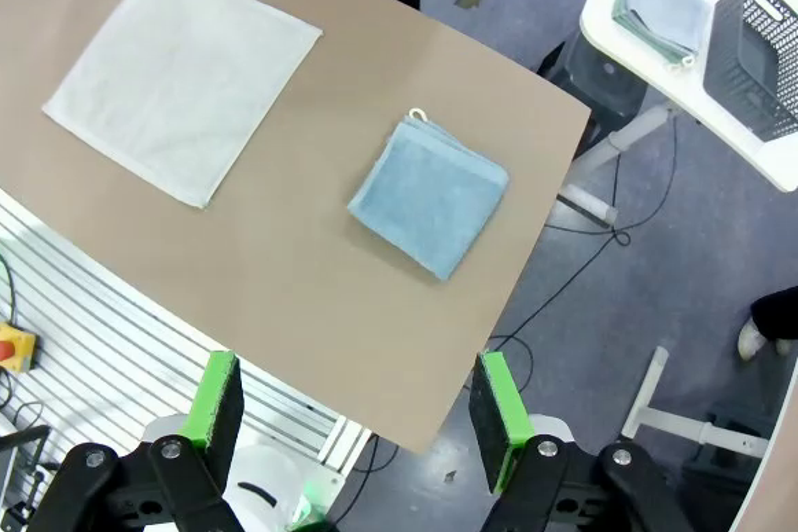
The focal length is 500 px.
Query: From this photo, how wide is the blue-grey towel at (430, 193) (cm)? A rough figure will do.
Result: 17 cm
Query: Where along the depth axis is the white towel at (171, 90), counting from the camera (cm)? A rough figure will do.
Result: 72 cm
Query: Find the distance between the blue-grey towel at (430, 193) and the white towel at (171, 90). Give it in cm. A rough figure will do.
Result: 43 cm
